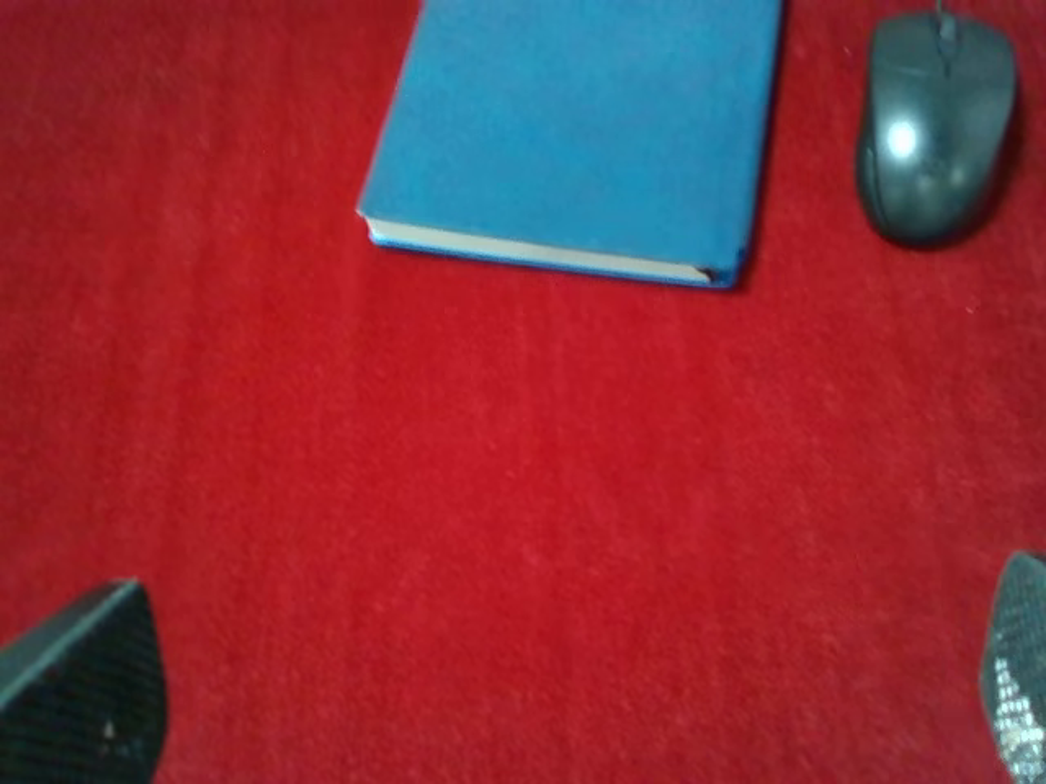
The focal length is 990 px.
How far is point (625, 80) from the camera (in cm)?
42.1
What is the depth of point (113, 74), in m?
0.469
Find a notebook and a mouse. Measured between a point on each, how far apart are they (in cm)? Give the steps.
Notebook: pixel (564, 134), depth ≈ 41.3 cm
Mouse: pixel (942, 66), depth ≈ 39.0 cm
Offset in the image plane ≈ 14.7 cm
Depth offset = 41.3 - 39.0 = 2.3 cm
Straight-line distance = √(offset in the image plane² + depth offset²) = √(14.7² + 2.3²) = 14.9 cm
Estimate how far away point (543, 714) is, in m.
0.336
